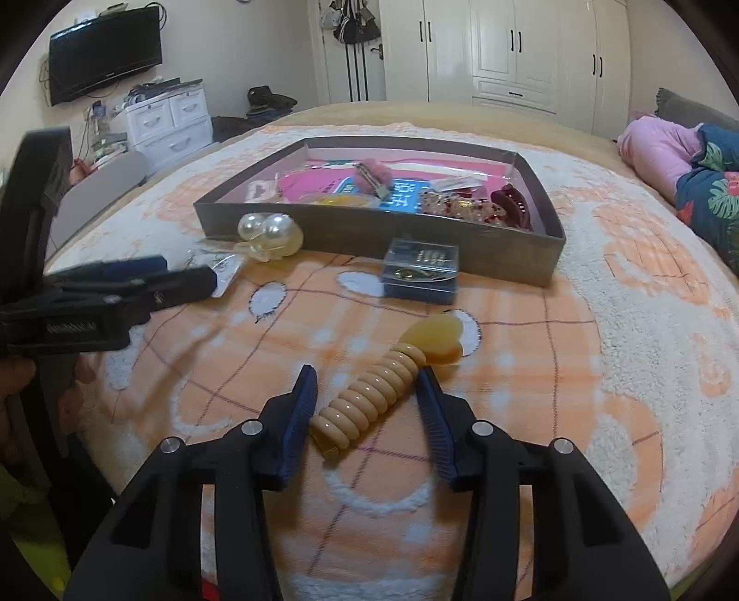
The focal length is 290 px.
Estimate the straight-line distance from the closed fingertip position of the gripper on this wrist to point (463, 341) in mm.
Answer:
51

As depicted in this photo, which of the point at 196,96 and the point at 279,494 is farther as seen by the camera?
the point at 196,96

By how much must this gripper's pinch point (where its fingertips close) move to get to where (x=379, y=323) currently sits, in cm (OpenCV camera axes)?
(0.6, -2.6, 2.0)

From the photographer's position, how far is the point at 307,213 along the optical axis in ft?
0.603

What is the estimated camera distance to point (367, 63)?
224.9 cm

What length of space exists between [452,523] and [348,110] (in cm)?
126.0

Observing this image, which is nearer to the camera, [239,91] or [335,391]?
[335,391]

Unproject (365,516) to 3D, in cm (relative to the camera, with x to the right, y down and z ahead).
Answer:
(0.0, 7.3, 7.7)

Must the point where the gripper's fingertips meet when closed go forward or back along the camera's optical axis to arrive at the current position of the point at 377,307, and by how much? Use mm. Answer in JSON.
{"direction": "forward", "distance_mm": 29}

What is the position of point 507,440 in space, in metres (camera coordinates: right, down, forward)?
(0.040, 0.039, 0.067)

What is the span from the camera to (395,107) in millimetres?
1007

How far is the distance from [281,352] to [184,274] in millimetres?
64

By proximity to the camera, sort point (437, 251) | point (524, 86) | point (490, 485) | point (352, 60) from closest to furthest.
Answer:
point (490, 485), point (437, 251), point (524, 86), point (352, 60)

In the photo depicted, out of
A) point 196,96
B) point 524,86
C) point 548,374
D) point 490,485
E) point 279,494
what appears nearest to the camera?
point 490,485

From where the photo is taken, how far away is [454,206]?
18.9cm

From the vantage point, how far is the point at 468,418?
0.264 ft

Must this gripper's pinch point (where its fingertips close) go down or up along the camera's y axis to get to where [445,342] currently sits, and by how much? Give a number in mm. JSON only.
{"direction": "up", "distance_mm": 20}

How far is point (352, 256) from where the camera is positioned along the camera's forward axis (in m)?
0.197

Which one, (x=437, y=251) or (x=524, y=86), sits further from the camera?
(x=524, y=86)

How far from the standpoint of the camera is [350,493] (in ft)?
0.275

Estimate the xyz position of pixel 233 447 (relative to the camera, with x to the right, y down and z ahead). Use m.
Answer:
(-0.037, 0.039, 0.065)

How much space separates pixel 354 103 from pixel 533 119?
0.977 meters

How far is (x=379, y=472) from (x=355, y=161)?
1.225ft

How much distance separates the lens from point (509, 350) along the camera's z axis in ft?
0.416

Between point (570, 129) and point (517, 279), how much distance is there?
1.611m

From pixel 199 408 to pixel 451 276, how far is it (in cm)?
14.4

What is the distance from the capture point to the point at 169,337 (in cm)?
14.5
